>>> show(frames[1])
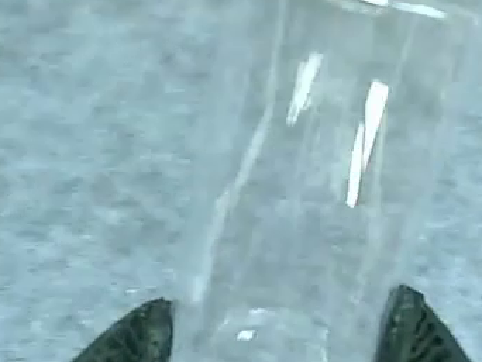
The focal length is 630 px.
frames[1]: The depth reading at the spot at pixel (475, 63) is 7.8 inches.
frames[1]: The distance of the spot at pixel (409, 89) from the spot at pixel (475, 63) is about 0.9 inches.
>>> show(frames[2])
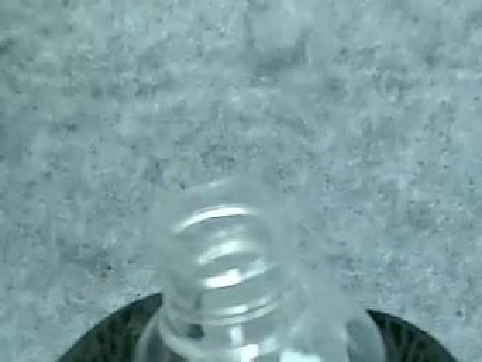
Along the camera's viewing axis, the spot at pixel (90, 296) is 6.2 inches out.
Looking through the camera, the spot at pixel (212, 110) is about 6.1 inches away.
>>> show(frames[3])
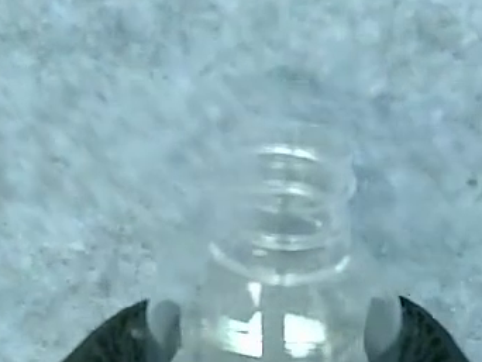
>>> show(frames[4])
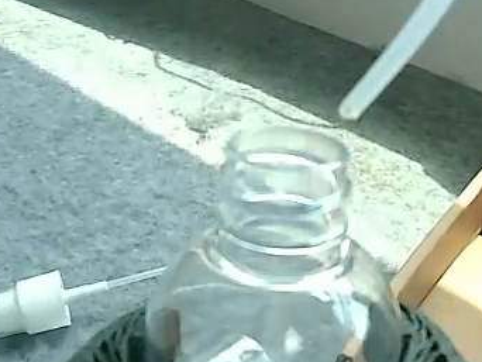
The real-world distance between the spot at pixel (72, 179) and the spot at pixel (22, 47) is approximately 6.2 inches.
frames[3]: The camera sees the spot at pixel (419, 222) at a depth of 4.5 inches.
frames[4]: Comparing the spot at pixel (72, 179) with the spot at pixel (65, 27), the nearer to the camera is the spot at pixel (72, 179).
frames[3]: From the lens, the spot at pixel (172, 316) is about 4.6 inches away.
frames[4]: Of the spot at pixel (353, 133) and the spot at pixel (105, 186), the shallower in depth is the spot at pixel (105, 186).
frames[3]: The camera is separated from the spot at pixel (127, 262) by 5.1 inches.
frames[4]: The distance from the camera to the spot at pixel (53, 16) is 19.4 inches.
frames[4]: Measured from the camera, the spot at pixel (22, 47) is 17.8 inches away.
